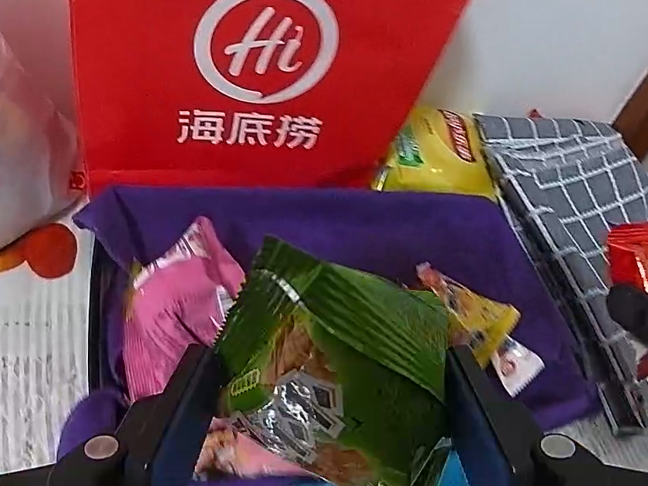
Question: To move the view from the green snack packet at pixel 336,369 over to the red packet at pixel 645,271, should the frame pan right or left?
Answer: right

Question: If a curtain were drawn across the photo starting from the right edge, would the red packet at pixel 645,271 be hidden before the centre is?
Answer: yes

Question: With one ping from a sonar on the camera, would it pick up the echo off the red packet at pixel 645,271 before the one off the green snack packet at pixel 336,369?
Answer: no

